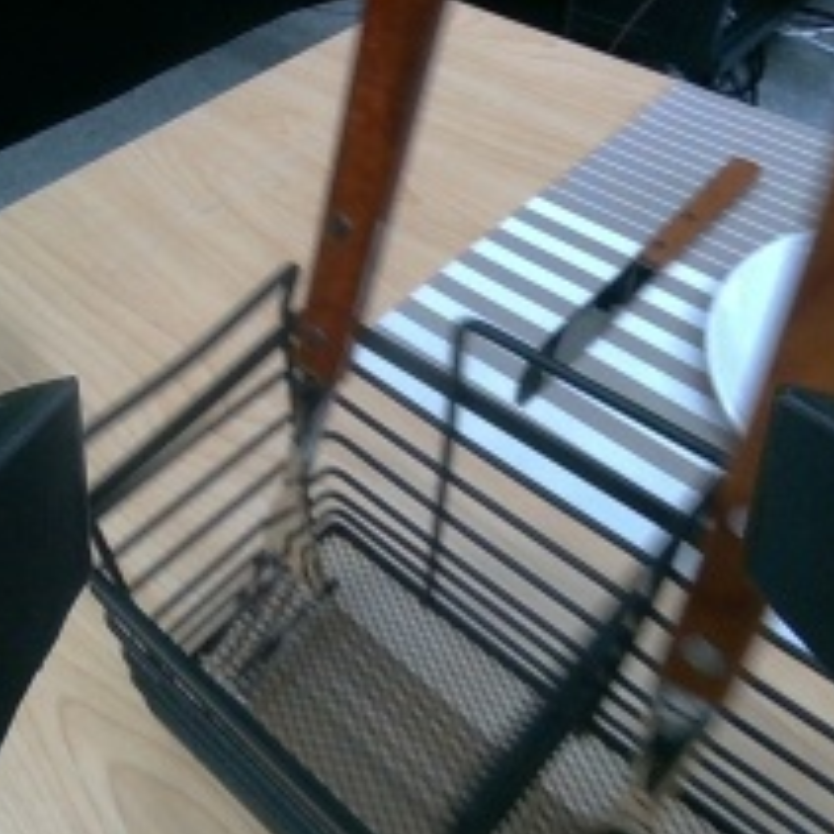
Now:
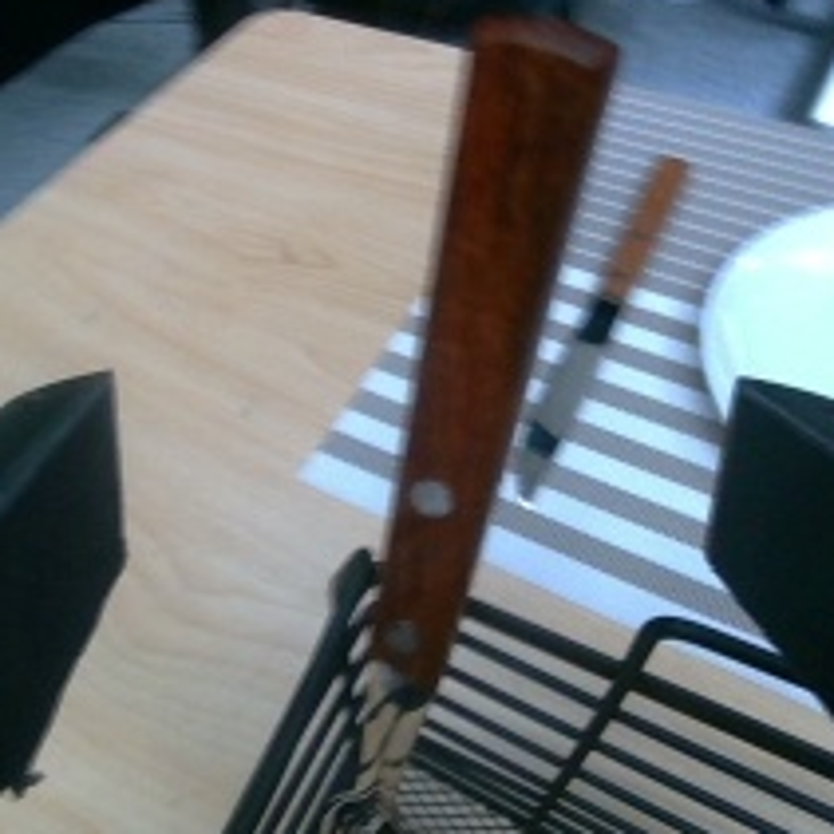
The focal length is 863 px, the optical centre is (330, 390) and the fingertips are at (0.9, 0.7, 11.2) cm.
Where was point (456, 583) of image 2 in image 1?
[348, 297]
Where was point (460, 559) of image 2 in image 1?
[355, 276]
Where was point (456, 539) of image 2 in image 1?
[351, 257]
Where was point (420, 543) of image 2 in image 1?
[328, 260]
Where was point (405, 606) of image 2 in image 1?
[316, 314]
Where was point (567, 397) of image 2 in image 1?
[582, 333]
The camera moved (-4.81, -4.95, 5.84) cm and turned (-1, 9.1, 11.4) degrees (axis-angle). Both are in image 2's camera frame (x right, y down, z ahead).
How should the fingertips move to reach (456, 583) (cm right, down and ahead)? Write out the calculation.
Same point in image 1: (348, 297)
Lens distortion: small
Corrected for the turn = (348, 297) rotated by (1, -9.1, -11.4) degrees = (190, 293)
Shift in y = 293 - 583 = -290 px
Pixels from centre = 293 - 390 = -97 px
Depth = (focal length * move down - pixels from centre * move ahead) / shift = (863 * (-4.95) - (-97) * 5.84) / (-290) = (-4271.85 - (-566.48)) / (-290) = -3705.37 / (-290) = 12.8 cm
Right of the camera = (x - centre x) * depth / focal length = (456 - 330) * 12.8 / 863 = 1.9 cm
Down from the camera = (y - centre y) * depth / focal length = (583 - 390) * 12.8 / 863 = 2.9 cm
From the fingertips = (right, down, depth) - fingertips = (1.9, 2.9, 12.8) - (0.9, 0.7, 11.2) = (1.0, 2.2, 1.6) cm
Would the fingertips close on that exact spot? no
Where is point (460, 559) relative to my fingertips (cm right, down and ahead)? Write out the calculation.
Same point in image 1: (355, 276)
Lens distortion: small
Corrected for the turn = (355, 276) rotated by (1, -9.1, -11.4) degrees = (193, 270)
Shift in y = 270 - 559 = -289 px
Pixels from centre = 270 - 390 = -120 px
Depth = (focal length * move down - pixels from centre * move ahead) / shift = (863 * (-4.95) - (-120) * 5.84) / (-289) = (-4271.85 - (-700.8)) / (-289) = -3571.05 / (-289) = 12.4 cm
Right of the camera = (x - centre x) * depth / focal length = (460 - 330) * 12.4 / 863 = 1.9 cm
Down from the camera = (y - centre y) * depth / focal length = (559 - 390) * 12.4 / 863 = 2.4 cm
From the fingertips = (right, down, depth) - fingertips = (1.9, 2.4, 12.4) - (0.9, 0.7, 11.2) = (1.0, 1.7, 1.2) cm
Would the fingertips close on that exact spot? no
